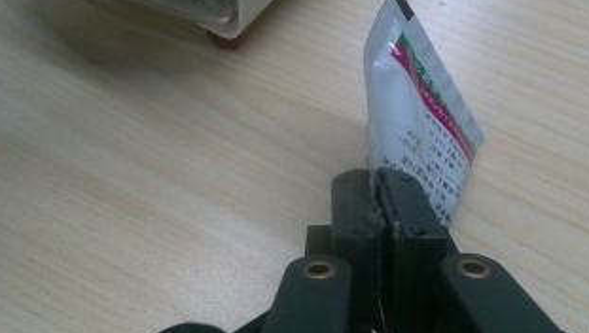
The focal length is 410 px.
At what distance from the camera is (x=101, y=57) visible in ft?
0.591

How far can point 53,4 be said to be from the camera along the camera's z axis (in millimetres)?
198

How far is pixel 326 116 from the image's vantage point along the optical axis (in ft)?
0.552

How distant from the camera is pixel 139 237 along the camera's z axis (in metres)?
0.134

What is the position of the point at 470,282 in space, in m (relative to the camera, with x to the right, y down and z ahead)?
(0.029, 0.019, 0.065)

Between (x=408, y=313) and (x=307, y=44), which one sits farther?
(x=307, y=44)

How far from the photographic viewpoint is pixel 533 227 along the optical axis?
0.470 ft

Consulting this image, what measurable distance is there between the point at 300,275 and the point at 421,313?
2.5 centimetres

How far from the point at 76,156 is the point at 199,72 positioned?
0.058 m

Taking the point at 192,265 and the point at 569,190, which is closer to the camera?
the point at 192,265

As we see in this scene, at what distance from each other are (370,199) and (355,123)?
78 millimetres

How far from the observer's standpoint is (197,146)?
15.6 centimetres

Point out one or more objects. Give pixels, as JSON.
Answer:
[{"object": "small printed sachet", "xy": [419, 108]}]

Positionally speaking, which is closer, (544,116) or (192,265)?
(192,265)

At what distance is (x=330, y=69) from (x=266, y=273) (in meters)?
0.099

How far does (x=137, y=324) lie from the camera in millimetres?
119

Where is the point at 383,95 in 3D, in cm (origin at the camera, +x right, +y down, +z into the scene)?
(2.4, -1.9, 10.8)

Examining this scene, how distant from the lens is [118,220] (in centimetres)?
13.7
